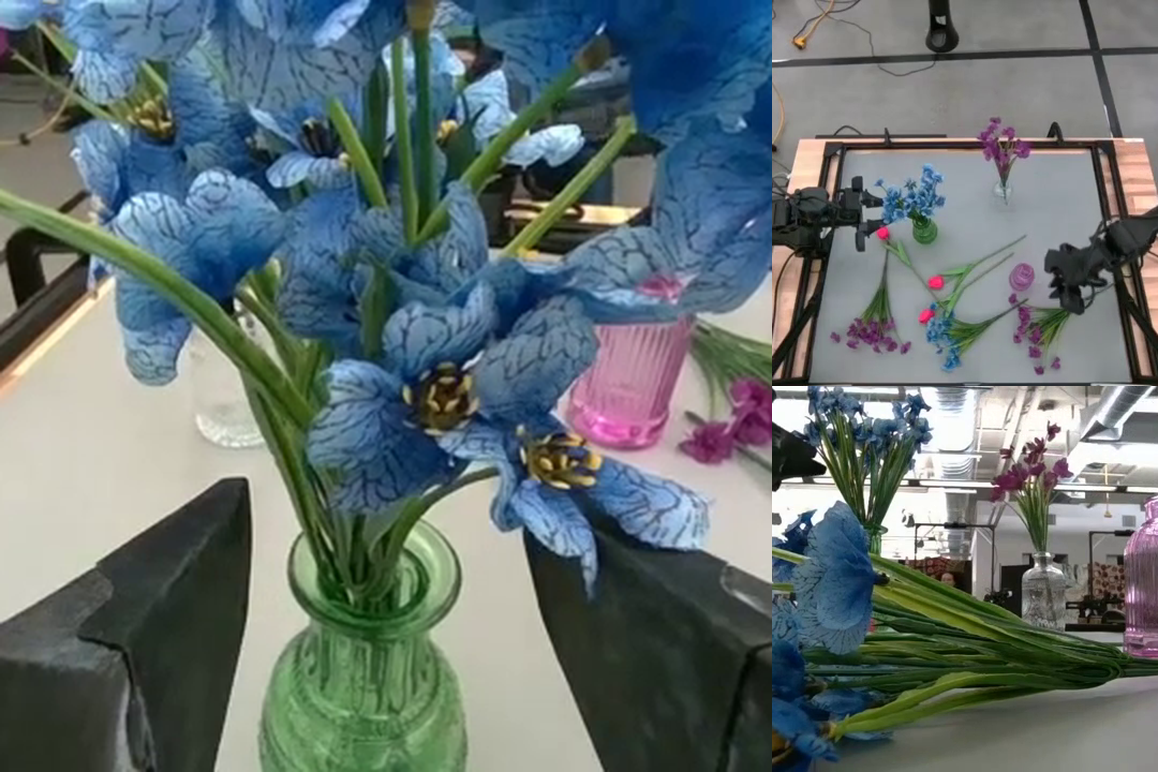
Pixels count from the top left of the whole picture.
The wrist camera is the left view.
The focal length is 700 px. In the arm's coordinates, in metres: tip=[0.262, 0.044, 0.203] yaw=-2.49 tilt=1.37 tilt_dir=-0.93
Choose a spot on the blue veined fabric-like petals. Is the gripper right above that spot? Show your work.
Blue veined fabric-like petals: pixel (430, 368)
Where the gripper would land: (388, 514)
Error right in the picture: about 0.003 m
Error up in the picture: about -0.001 m
Picture right, in the arm's axes = (cos(yaw), sin(yaw)) = (cos(-2.49), sin(-2.49)) = (-0.795, -0.606)
Picture up, in the arm's axes = (-sin(yaw), cos(yaw)) = (0.606, -0.795)
Move = error right * picture right + error up * picture up = 0.003 * (-0.795, -0.606) + (-0.001) * (0.606, -0.795) = (-0.003, -0.001) m
Goal = tip + move = (0.262, 0.044) + (-0.003, -0.001) = (0.259, 0.043) m
Distance to move = sqrt((-0.003)^2 + (-0.001)^2) = 0.003 m
Lined up (within 0.02 m)? 0.003 < 0.02, so yes
